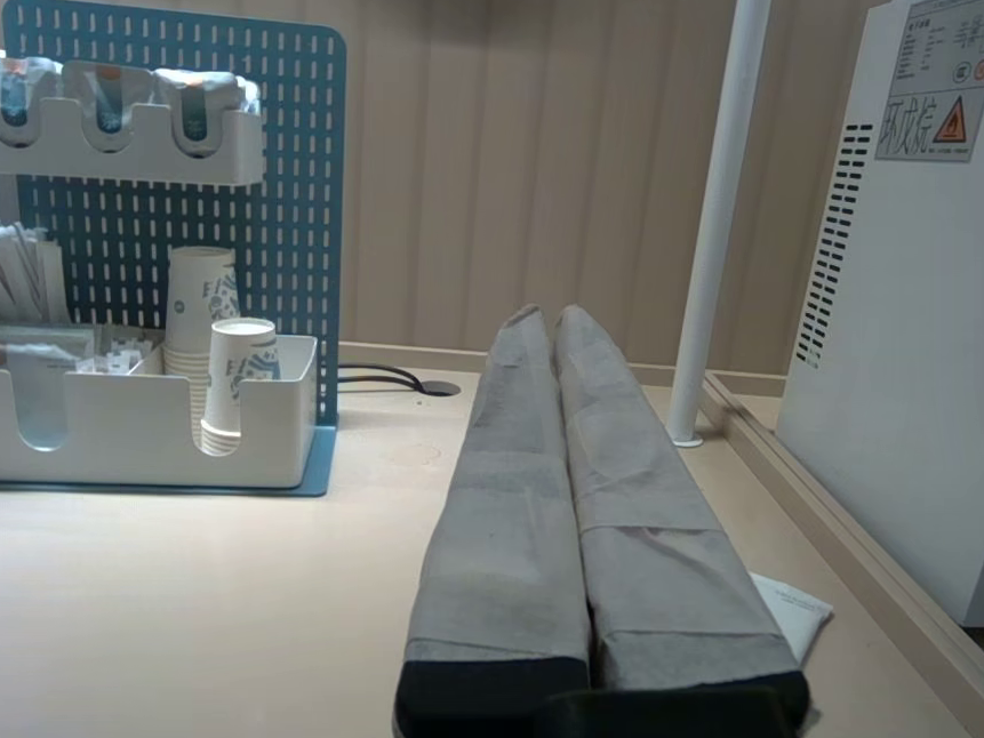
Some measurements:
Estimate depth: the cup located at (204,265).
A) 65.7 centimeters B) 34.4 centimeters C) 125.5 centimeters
A
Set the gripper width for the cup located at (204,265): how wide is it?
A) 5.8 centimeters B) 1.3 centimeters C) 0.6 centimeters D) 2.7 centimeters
A
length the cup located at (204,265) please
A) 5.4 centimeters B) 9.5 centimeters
B
